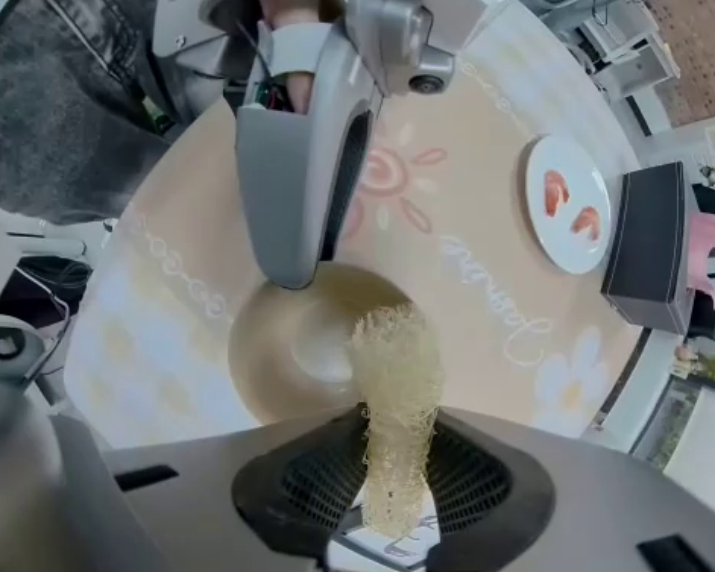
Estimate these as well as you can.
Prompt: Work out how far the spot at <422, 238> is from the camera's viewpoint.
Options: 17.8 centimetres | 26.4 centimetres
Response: 17.8 centimetres

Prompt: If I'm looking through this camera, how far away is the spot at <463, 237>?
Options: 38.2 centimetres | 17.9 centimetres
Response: 17.9 centimetres

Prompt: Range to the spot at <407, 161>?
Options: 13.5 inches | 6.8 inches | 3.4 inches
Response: 6.8 inches

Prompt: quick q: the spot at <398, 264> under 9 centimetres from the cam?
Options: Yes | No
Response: No

